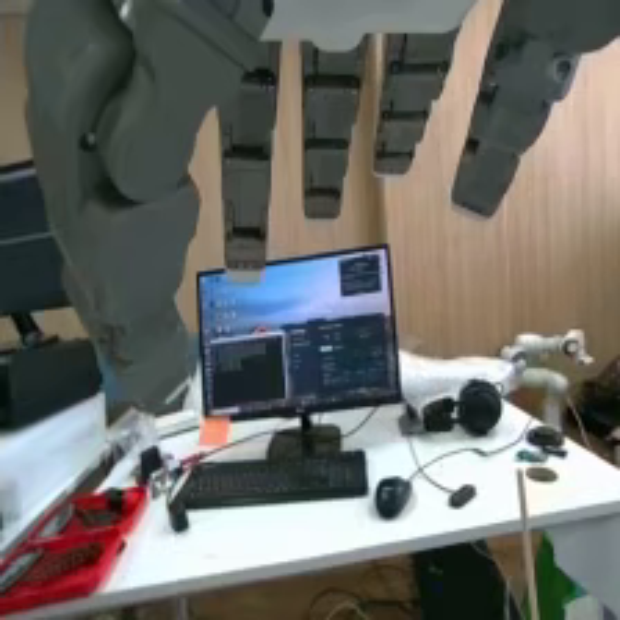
what length is the monitor located at (316, 333)
In centimetres, please. Just the number. Answer: 53.4
What depth does the camera see the monitor located at (316, 333) at, in centimetres? Just the number. Answer: 103.3
